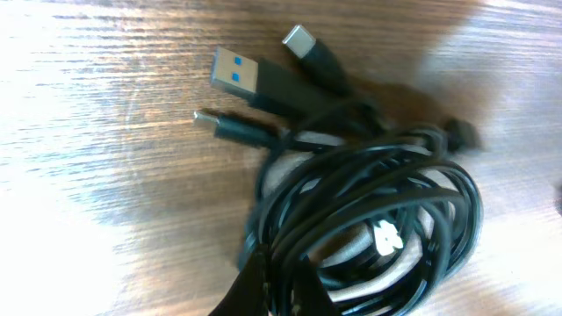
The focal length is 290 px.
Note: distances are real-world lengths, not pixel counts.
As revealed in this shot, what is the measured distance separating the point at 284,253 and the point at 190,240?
0.143 ft

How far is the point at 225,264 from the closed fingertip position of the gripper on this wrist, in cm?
3.5

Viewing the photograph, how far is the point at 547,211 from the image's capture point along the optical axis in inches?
8.34

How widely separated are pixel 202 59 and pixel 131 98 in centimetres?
2.4

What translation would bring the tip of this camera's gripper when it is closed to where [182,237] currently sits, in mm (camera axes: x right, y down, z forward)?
(-37, -4, 12)

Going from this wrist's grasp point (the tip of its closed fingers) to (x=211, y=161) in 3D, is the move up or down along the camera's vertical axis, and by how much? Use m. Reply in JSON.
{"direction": "up", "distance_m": 0.033}

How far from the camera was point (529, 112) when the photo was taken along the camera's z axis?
159mm

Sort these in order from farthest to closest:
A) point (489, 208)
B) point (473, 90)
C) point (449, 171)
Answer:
point (489, 208), point (473, 90), point (449, 171)

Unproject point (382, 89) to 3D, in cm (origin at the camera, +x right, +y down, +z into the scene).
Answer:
(4.1, -2.8, 11.6)

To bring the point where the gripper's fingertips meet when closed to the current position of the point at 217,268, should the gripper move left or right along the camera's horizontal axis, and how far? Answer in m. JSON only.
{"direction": "left", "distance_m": 0.026}

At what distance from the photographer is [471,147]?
143 mm

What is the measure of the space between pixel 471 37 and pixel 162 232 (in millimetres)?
151

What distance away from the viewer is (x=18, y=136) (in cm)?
7.7

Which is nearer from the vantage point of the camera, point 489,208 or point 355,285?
point 355,285

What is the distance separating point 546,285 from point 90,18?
391 millimetres

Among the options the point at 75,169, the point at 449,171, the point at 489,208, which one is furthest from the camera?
the point at 489,208

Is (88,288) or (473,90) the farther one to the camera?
(473,90)

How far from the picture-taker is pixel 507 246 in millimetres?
209

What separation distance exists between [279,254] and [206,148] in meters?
0.043

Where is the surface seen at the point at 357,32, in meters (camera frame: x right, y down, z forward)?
(0.028, -0.046, 0.103)

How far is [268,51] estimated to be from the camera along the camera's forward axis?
0.094 meters

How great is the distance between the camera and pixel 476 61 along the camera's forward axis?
130 millimetres

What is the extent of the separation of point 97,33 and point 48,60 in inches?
0.55

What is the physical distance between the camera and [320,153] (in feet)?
0.346

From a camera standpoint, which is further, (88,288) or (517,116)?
(517,116)

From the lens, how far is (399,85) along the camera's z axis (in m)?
0.118

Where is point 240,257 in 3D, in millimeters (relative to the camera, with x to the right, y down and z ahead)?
(-17, 41, 120)
